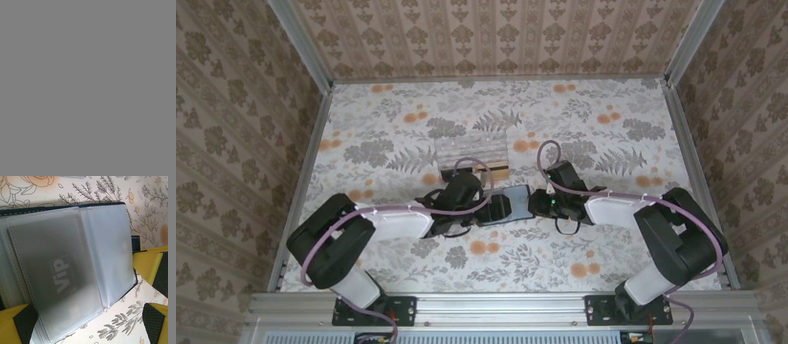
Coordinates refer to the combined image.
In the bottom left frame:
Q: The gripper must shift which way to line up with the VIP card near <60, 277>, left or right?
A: The answer is left.
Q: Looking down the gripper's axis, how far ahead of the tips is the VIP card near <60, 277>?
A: About 1.6 cm.
